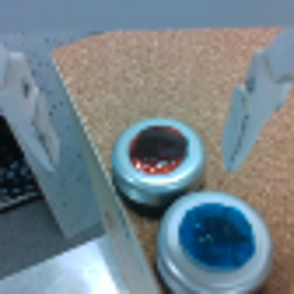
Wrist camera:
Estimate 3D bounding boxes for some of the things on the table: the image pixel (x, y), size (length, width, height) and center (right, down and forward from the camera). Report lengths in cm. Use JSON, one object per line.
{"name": "silver jar with red top", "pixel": [155, 162], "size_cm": [6.5, 6.4, 4.2], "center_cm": [1.1, 1.4, 27.3]}

